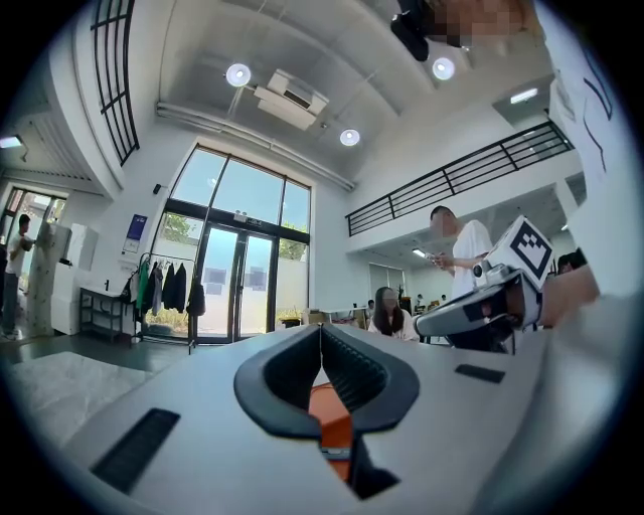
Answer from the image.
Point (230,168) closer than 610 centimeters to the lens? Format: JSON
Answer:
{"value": true}
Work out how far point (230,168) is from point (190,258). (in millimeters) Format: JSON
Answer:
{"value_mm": 2411}
